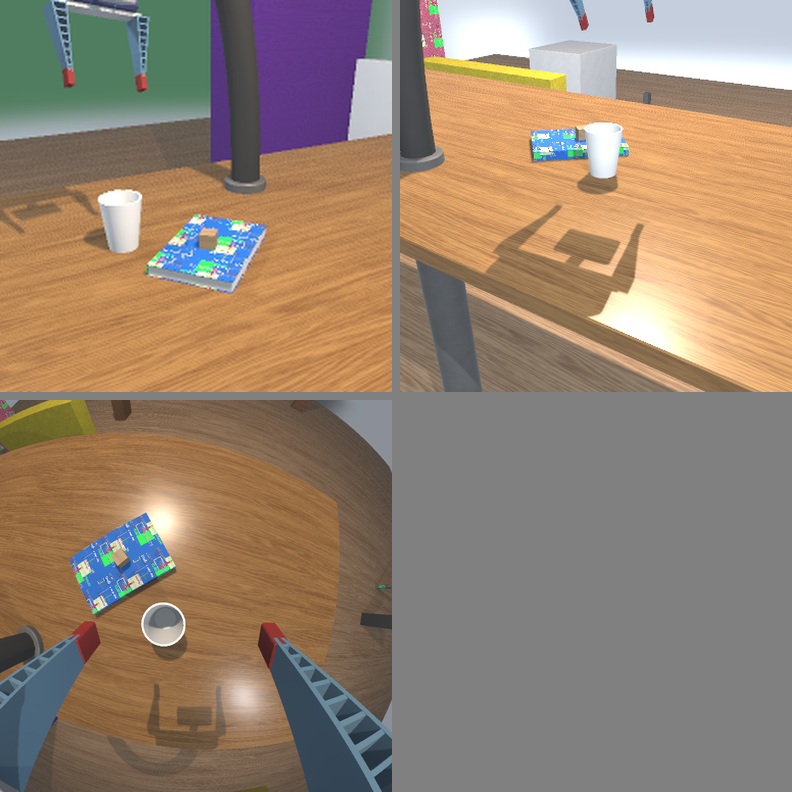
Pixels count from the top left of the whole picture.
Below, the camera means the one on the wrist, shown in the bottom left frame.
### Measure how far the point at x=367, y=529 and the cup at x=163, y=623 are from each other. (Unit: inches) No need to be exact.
106 inches.

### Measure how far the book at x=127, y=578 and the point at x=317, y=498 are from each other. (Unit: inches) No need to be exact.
22 inches.

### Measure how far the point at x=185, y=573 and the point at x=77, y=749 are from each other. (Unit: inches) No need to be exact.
77 inches.

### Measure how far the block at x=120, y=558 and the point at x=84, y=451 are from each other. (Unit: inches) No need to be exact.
15 inches.

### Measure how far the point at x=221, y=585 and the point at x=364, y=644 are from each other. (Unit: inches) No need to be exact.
89 inches.

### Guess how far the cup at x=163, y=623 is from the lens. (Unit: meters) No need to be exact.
0.35 meters.

